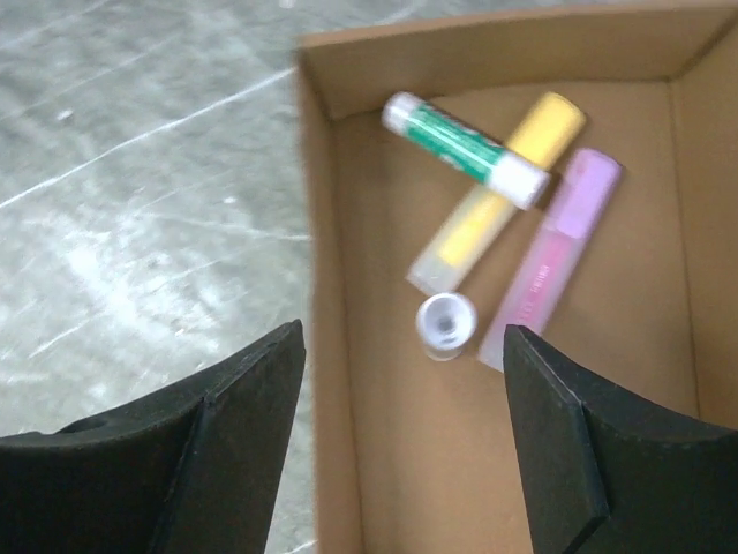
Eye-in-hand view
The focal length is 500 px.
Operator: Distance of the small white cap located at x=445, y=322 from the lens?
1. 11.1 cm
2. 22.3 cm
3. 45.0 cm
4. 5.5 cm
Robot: 2. 22.3 cm
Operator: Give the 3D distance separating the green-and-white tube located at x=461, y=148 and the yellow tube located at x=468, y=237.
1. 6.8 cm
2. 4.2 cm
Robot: 2. 4.2 cm
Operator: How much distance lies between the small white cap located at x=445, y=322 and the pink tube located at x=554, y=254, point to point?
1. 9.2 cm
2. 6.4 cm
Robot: 2. 6.4 cm
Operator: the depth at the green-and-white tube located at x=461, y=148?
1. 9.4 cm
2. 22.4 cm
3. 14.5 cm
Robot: 2. 22.4 cm
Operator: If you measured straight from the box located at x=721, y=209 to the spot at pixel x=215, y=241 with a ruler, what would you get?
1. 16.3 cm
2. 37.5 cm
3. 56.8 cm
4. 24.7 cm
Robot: 4. 24.7 cm
